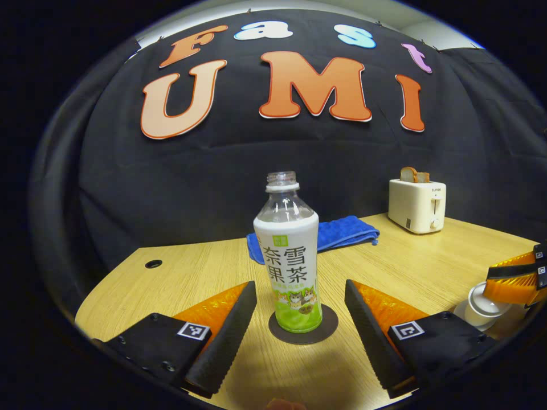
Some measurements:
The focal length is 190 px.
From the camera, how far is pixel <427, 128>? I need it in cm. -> 35.7 cm
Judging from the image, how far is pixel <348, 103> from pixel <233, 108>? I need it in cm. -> 30.6 cm
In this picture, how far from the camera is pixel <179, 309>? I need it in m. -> 0.212 m
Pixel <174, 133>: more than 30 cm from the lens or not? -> yes
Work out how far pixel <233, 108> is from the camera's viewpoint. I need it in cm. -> 38.0 cm
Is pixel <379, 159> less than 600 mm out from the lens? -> yes
